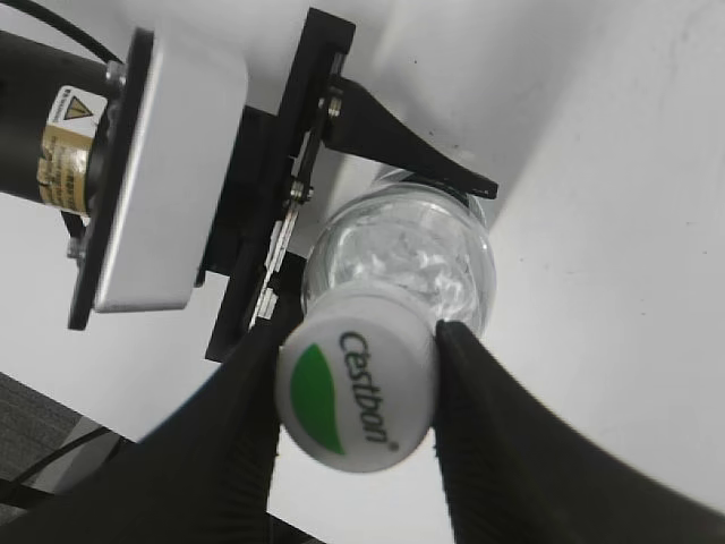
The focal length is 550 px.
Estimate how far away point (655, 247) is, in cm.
24.9
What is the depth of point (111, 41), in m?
0.276
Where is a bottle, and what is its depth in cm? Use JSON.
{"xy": [401, 261], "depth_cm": 14.9}
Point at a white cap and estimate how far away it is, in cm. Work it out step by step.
Pixel: (356, 393)
Edges: (350, 470), (364, 287)
Size in the image = √((364 - 350)² + (470 - 287)²) = 184 px
Physical size ≈ 3.4 cm
Distance = focal length × physical size / size in the image = 550 × 3.4 / 184 = 10.2 cm
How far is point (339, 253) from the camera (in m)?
0.157
